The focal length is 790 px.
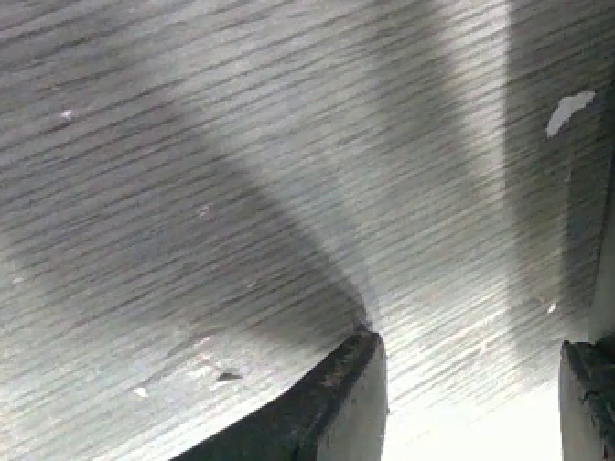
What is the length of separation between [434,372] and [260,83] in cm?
9.3

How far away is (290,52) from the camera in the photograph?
9.8 cm

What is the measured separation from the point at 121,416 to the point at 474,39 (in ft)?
0.26

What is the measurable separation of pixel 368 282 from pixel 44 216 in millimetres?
56

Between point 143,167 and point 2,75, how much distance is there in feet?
0.06

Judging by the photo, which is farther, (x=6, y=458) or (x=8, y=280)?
(x=6, y=458)

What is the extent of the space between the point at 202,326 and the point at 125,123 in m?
0.04

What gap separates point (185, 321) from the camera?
4.86 inches

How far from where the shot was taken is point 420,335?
0.519ft

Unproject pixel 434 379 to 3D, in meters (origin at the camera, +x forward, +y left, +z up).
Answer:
(0.175, -0.029, -0.033)

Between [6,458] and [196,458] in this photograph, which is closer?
[196,458]

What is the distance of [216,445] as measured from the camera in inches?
3.69

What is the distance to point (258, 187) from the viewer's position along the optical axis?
0.11m

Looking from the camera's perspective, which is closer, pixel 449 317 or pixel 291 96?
pixel 291 96

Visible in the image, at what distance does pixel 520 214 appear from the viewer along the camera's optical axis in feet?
0.48

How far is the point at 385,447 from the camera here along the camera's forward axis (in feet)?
0.61

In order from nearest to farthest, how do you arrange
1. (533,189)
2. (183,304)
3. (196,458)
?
(196,458), (183,304), (533,189)

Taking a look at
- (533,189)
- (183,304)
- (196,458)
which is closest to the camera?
(196,458)

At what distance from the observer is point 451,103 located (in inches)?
4.58

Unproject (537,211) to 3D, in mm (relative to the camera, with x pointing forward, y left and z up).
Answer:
(147, -44, 4)

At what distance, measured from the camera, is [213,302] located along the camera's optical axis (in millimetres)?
123

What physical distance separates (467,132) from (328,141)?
2.5 cm

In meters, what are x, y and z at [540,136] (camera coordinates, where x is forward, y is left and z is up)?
(0.132, -0.040, 0.016)
